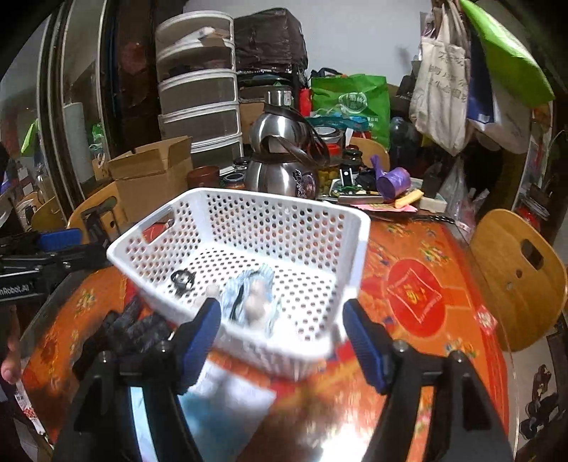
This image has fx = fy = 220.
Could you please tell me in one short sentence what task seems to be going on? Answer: The gripper seems to be picking up items from a cluttered table or putting them away.
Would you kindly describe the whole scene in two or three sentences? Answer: A table with an orange patterned covering is crowded with household items, including a perforated basket with a few small things inside, a metal kettle or flask and a cardboard box. Behind it are stacked drawers, bags hanging on the right and wooden-backed chairs around the sides. Dark gripper fingers reach in from the bottom of the view, and part of another dark device is visible at the left.
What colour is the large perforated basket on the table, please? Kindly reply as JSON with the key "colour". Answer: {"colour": "white"}
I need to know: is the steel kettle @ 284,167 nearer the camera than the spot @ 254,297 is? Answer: No.
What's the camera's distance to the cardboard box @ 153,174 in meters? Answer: 0.420
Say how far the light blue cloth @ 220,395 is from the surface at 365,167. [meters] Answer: 0.650
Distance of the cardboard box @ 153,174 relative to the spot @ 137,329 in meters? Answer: 0.341
